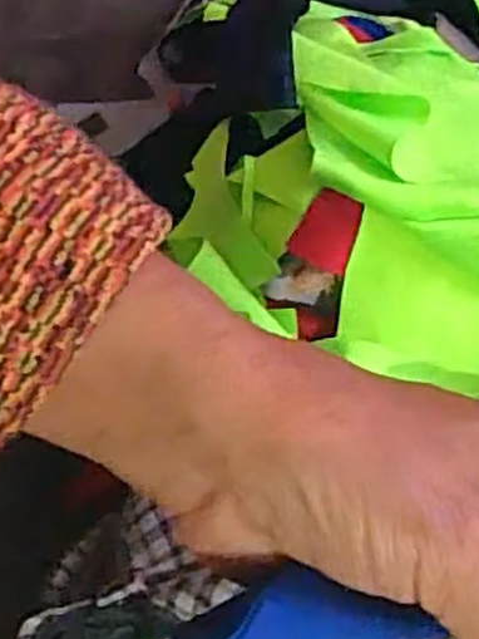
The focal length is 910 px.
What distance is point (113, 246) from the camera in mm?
210

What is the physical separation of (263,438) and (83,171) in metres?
0.08

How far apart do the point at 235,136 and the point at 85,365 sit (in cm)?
38.1

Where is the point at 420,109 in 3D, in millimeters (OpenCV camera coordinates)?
(106, -123, 521)

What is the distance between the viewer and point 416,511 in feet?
0.65

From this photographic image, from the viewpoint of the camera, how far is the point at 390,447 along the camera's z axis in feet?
0.66

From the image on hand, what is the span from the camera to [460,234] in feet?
1.71

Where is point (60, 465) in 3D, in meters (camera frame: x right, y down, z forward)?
(-0.140, 0.114, 0.738)

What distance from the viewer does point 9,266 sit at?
205 mm

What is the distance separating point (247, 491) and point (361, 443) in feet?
0.09

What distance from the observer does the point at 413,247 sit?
1.736 feet

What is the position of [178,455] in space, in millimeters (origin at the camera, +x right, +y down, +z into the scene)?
(-14, 31, 213)

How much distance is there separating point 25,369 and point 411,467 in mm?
89

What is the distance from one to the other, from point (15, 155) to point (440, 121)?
0.38 metres

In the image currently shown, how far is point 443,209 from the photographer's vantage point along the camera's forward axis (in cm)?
51.6

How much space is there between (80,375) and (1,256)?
0.03m

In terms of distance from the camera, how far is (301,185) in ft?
1.80

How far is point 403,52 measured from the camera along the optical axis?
0.58m

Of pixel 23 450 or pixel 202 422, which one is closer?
pixel 202 422
